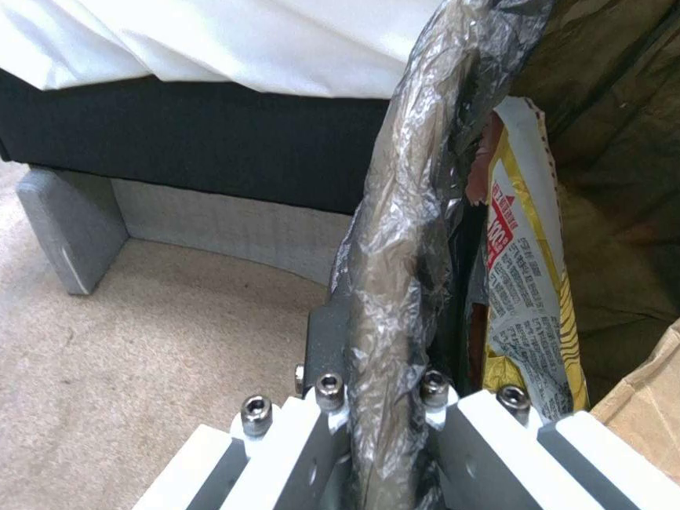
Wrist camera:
Next, the distance between point 134,216 and point 85,252. Answer in m. Number only. -> 0.094
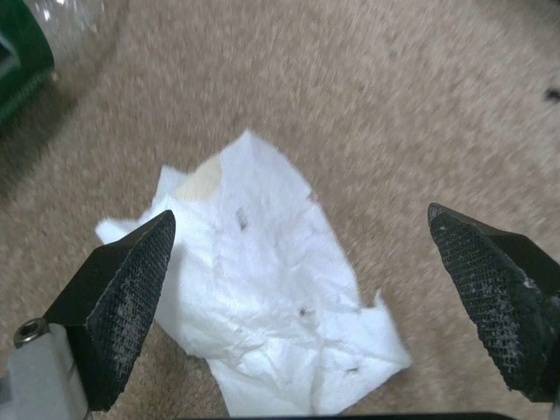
Next, the distance between point 126,339 and point 511,337. Answer in m. Number only. -> 0.107
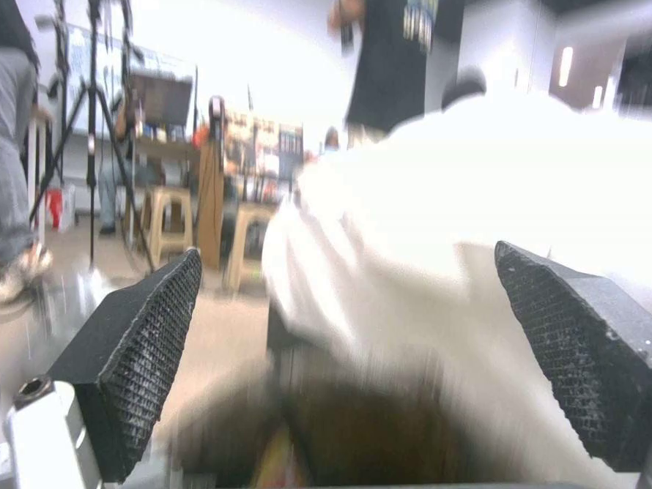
Next, the distance between point 401,156 and point 258,155. Answer in m. Number only. -> 1.676
